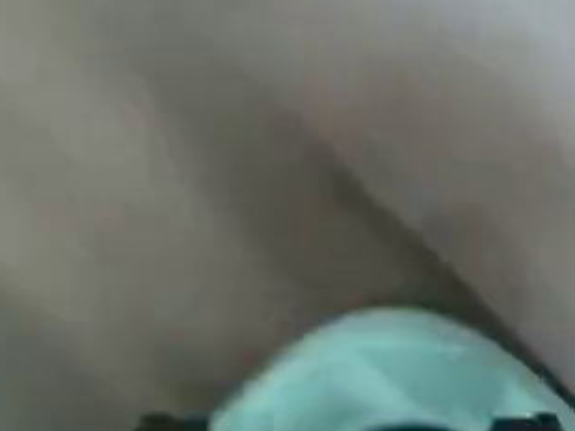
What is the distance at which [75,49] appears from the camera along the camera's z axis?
226mm

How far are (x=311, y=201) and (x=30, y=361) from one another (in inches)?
4.33

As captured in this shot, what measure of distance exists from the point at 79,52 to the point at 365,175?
0.093 metres

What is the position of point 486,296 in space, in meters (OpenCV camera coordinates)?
(0.062, 0.025, 0.218)

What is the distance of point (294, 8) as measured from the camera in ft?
0.689

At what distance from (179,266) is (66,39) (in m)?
0.076

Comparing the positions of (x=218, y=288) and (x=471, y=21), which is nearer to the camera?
(x=471, y=21)

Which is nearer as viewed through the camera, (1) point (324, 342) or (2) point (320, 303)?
(1) point (324, 342)

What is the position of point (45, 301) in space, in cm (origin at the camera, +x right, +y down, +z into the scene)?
(-7.7, 2.8, 24.7)

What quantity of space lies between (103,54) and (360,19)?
7.8cm

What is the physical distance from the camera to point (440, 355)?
0.169m

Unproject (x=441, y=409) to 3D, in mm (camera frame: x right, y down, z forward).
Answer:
(37, 47, 171)

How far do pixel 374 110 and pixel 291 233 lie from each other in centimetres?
4.6

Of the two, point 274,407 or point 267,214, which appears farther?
point 267,214

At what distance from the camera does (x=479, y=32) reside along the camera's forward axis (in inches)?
7.91

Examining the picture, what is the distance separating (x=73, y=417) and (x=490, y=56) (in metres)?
0.180

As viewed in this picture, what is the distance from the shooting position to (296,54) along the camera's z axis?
21.3 centimetres

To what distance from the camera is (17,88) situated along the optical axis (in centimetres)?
23.2

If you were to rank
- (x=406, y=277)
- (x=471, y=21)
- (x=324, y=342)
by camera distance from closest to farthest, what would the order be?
1. (x=324, y=342)
2. (x=471, y=21)
3. (x=406, y=277)

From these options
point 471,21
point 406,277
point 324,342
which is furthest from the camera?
point 406,277

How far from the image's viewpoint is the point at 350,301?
227 mm

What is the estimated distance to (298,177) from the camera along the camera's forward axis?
0.725ft

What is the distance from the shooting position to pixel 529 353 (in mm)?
219
